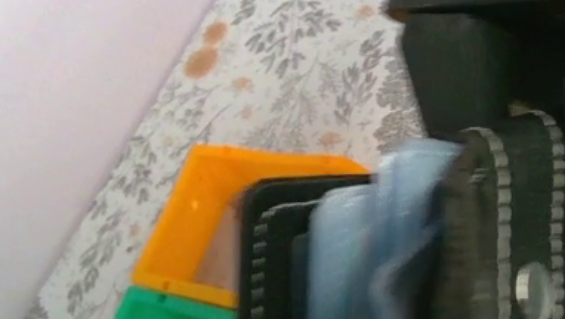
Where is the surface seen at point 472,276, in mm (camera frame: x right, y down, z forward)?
(26, 16, 85)

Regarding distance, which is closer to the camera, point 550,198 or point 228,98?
point 550,198

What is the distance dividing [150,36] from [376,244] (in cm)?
62.8

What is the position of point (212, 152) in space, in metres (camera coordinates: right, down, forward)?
(-0.053, -0.005, 0.514)

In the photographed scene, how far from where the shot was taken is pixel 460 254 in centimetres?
8.6

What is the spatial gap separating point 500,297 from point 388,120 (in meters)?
0.47

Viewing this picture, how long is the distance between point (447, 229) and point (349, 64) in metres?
0.52

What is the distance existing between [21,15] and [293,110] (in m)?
0.24

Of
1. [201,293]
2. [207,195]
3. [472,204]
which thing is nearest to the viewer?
[472,204]

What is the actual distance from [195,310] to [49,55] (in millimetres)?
291

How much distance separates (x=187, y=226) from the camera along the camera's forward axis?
513 mm

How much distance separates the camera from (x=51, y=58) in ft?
1.99

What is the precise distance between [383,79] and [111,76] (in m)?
0.27

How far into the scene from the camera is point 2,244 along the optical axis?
23.73 inches

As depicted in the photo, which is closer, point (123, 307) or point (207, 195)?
point (123, 307)

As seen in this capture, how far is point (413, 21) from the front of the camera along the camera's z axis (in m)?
0.13

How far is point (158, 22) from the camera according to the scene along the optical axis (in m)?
0.69

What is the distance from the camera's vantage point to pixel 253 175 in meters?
0.51

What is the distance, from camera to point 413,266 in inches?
3.43

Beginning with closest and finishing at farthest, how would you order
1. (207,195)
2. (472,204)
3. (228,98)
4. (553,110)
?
1. (472,204)
2. (553,110)
3. (207,195)
4. (228,98)

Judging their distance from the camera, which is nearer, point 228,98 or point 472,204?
point 472,204

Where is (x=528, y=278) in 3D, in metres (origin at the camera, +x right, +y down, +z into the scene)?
(0.038, 0.018, 0.094)

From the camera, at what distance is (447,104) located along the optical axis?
12.6 centimetres
